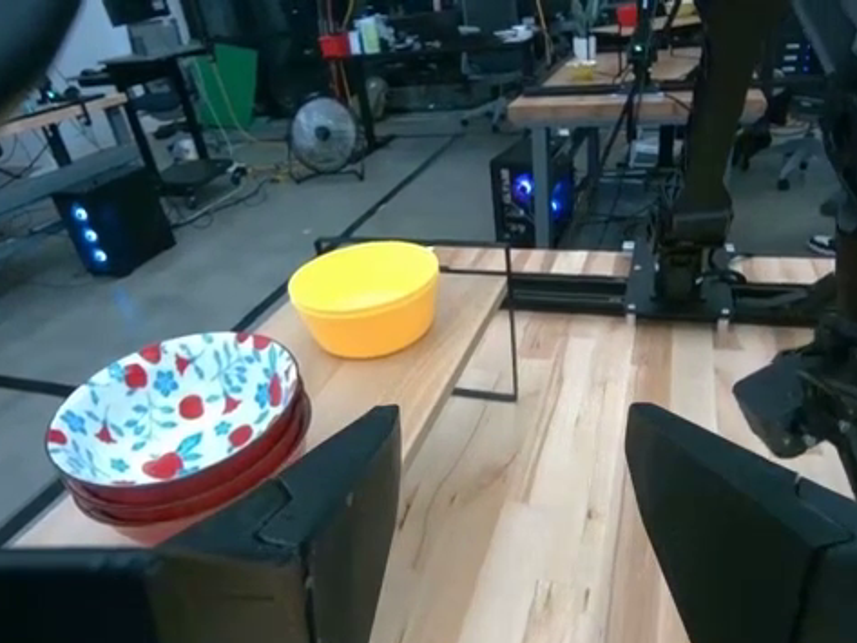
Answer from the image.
The yellow bowl @ (x=383, y=325) is on the left or the right of the end effector?
A: right
B: left
=> B: left
If we only count the gripper's forward direction, how far is the yellow bowl @ (x=383, y=325) from the fingertips?
A: 19.5 cm
B: 31.0 cm
C: 49.3 cm
D: 78.3 cm
=> B: 31.0 cm
What advance is still needed to bring the fingertips level with the mini bowl @ (x=158, y=424)?
A: 6.2 cm
B: 19.9 cm
C: 11.1 cm
=> B: 19.9 cm
Give the lateral move that would center the gripper on the mini bowl @ (x=158, y=424).
A: right by 18.7 cm
B: left by 18.7 cm
=> B: left by 18.7 cm
